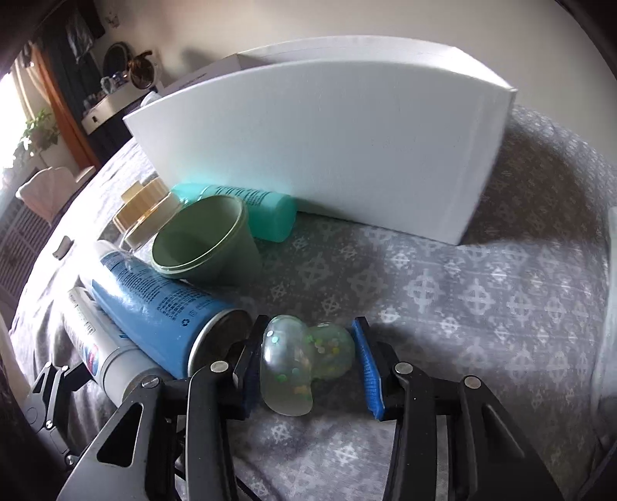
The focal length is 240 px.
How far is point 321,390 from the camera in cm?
11.0

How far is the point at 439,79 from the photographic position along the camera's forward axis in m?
0.063

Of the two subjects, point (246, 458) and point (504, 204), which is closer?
point (246, 458)

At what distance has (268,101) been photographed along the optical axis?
107 millimetres

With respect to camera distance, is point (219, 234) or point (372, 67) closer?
point (372, 67)

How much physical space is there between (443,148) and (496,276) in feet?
0.294

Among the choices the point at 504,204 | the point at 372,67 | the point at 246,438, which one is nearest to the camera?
the point at 372,67

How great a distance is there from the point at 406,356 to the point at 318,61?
0.497 ft

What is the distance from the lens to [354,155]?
119 millimetres

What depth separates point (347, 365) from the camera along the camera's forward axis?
0.340 ft

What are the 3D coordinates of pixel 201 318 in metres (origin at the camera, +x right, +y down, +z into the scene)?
(-0.047, 0.025, 0.095)

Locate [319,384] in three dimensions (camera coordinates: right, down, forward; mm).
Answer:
(6, 65, 112)

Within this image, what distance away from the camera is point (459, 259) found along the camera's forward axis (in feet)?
0.428

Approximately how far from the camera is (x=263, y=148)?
0.139 meters

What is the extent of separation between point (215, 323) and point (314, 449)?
0.082 metres

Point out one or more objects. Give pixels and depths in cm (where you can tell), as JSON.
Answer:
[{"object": "blue can", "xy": [154, 312], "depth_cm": 9.9}, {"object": "green cup", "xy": [204, 243], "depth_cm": 15.6}, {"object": "clear squishy toy", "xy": [305, 366]}]

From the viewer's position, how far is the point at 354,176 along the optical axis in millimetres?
131

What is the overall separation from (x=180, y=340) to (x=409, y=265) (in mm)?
132
